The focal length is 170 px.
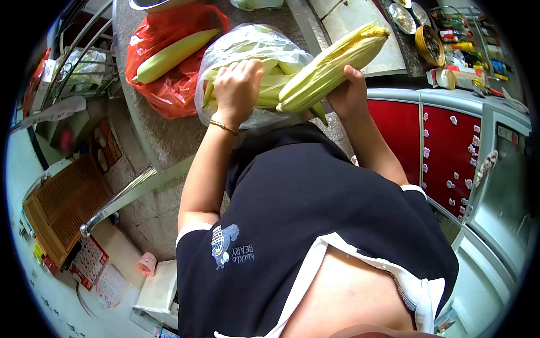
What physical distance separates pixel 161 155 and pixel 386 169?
0.58 metres

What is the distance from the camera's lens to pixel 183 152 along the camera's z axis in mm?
448

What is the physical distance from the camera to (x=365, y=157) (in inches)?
11.52

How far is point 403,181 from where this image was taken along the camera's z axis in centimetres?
28.1

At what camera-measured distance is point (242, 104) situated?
269mm

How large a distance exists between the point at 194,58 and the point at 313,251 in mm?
471

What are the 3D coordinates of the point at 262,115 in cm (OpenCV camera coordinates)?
(-2.4, -13.9, 38.2)

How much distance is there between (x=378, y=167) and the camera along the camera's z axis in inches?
11.22

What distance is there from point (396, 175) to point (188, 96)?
46.0cm

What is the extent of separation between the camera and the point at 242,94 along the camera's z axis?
0.26 m

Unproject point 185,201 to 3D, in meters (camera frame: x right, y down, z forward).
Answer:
(-0.157, 0.046, 0.283)

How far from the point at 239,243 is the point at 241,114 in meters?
0.21

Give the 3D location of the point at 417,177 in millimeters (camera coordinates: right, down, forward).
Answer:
(719, 10, 643)

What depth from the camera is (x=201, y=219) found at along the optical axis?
26.3 centimetres

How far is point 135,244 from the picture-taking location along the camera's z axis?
4.773 feet

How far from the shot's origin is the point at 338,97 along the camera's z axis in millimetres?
261

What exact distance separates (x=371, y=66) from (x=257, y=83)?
85.2 centimetres
